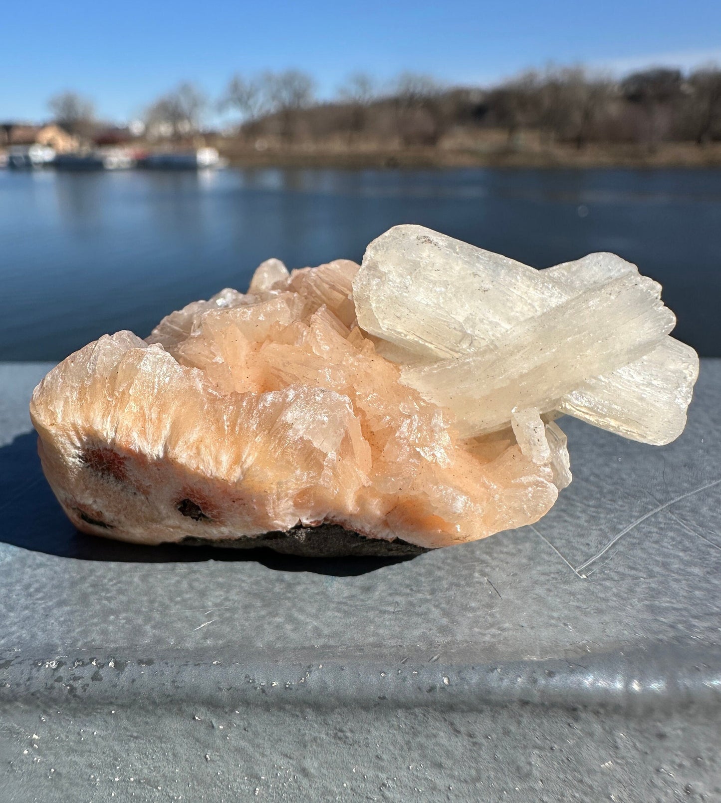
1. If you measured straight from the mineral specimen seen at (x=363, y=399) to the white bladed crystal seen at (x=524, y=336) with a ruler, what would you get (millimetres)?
Approximately 21mm.
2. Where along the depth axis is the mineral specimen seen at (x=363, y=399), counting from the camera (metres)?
The mineral specimen seen at (x=363, y=399) sits about 0.109m away.
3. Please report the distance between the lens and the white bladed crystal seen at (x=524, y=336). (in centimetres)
I'd say 11.0cm.
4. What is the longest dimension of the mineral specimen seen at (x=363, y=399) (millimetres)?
My estimate is 81mm.
